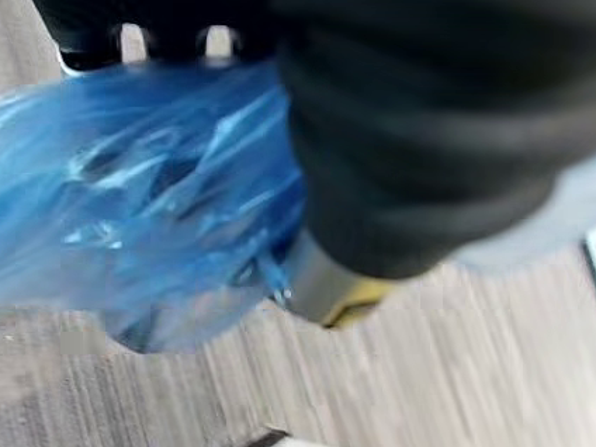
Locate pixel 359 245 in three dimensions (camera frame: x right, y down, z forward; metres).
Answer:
(0.011, 0.004, 0.085)

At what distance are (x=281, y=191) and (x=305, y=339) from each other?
0.745 metres

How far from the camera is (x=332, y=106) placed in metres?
0.064

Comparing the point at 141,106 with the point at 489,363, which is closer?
the point at 141,106

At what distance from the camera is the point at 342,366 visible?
2.887ft

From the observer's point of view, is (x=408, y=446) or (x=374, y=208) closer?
(x=374, y=208)

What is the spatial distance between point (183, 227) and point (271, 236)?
0.024m

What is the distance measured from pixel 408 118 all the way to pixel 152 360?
0.631 metres

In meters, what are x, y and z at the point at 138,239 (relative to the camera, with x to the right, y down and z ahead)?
(-0.042, 0.004, 0.113)

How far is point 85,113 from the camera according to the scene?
105mm

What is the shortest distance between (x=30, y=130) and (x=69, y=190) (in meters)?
0.018

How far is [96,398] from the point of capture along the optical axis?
0.550 m

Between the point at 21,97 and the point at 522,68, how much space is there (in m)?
0.112

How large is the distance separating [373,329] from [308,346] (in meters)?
0.191

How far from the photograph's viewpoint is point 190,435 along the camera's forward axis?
63.2 cm

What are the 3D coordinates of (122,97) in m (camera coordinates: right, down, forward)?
(-0.044, -0.032, 0.107)

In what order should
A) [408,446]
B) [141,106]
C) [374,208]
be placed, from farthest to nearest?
[408,446] → [141,106] → [374,208]

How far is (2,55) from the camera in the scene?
1.812 ft

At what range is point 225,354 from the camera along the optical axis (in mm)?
699

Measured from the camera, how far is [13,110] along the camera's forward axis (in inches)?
4.09

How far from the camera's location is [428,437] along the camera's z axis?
1015 mm

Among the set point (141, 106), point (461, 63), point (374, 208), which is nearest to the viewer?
point (461, 63)
